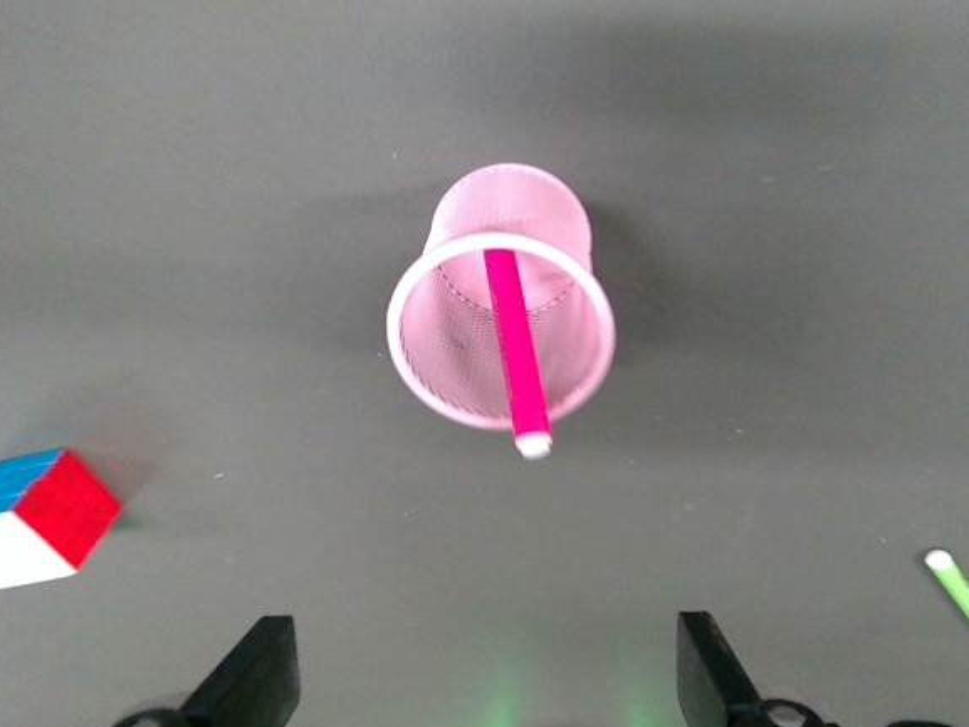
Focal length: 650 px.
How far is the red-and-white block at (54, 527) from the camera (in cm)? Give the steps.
Real size ≈ 8.3 cm
Endpoints: (54, 450), (54, 578)
Apparent size = 578 − 450 = 128 px
Distance from the camera = focal length × real size ÷ apparent size = 650 × 8.3 ÷ 128 = 42.1 cm
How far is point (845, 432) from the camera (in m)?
0.412
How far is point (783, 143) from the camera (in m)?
0.307
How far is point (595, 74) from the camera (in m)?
0.291
